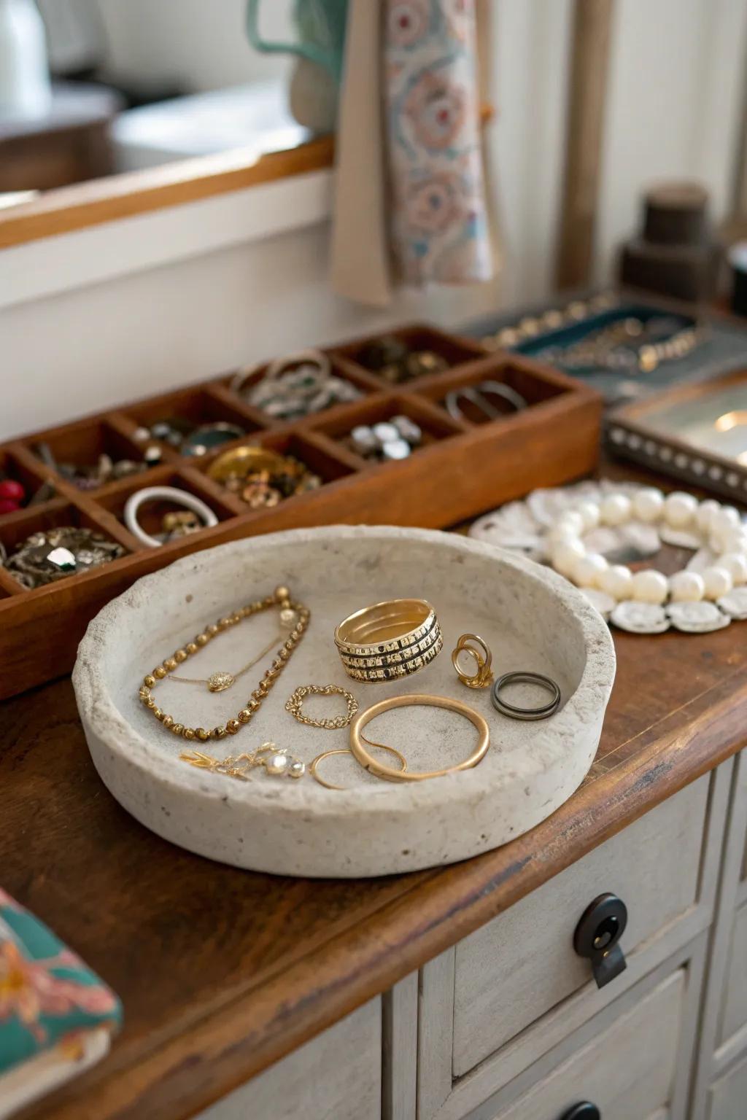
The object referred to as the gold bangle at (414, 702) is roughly 6.0cm long.
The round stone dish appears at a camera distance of 80.1cm.
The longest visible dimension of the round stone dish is 23.2cm.
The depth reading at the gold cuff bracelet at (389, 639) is 84.6cm.
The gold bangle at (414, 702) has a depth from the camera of 81.6cm.
